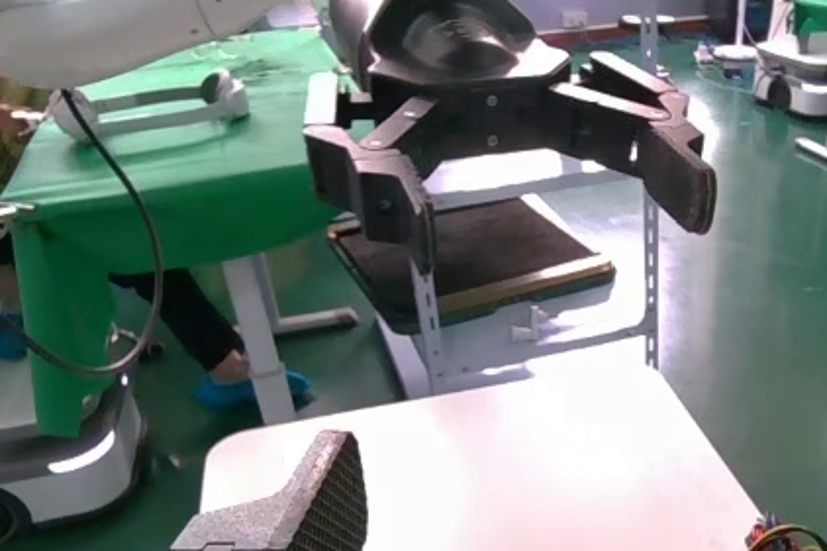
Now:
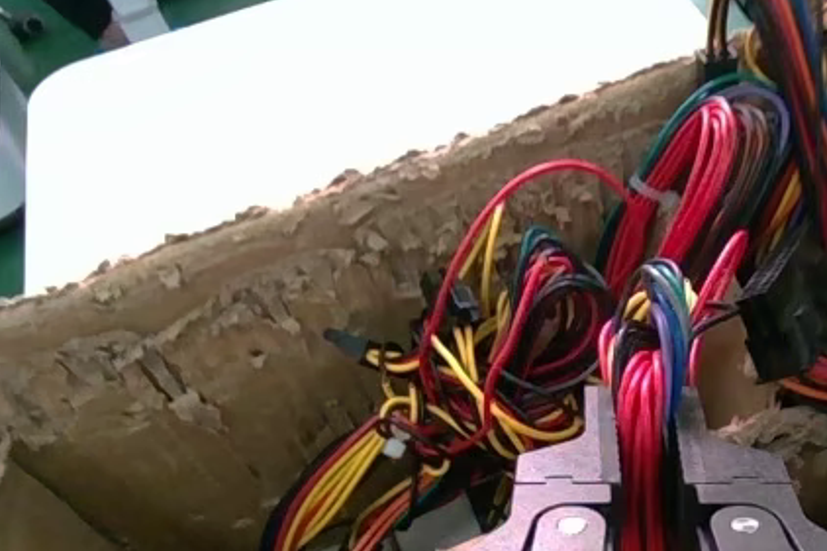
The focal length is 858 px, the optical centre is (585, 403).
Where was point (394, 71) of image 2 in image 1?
[488, 472]
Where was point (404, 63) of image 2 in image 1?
[496, 466]
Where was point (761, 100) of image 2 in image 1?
out of view
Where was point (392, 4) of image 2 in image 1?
[490, 418]
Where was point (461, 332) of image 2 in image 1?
out of view
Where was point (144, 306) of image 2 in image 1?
out of view
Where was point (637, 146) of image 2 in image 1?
out of view
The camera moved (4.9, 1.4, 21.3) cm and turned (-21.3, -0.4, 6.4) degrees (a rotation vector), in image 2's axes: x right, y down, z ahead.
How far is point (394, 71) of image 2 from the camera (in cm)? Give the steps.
Same point in image 1: (488, 472)
Lens distortion: small
Corrected for the turn = (488, 472) rotated by (21.3, 0.4, -6.4) degrees = (481, 157)
Disparity in x = 481 - 394 = 87 px
Pixels from centre = 481 - 585 = -104 px
Depth = (focal length * move right - pixels from centre * move ahead) / disparity = (858 * 4.9 - (-104) * 21.3) / 87 = (4204.2 - (-2215.2)) / 87 = 6419.4 / 87 = 73.8 cm
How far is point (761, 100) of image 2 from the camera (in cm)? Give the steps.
Same point in image 1: out of view, so can't triangulate
Depth by eye ≈ 22.5 cm
